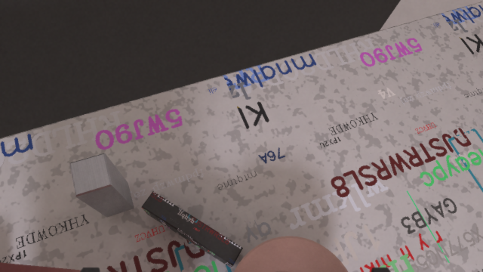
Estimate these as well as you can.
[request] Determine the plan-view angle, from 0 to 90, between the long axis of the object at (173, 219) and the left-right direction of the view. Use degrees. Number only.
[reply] 30
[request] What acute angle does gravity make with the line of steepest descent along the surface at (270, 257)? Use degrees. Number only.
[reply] 34
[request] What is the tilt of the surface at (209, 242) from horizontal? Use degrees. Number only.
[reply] 1
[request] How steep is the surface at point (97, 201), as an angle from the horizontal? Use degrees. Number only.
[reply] 90
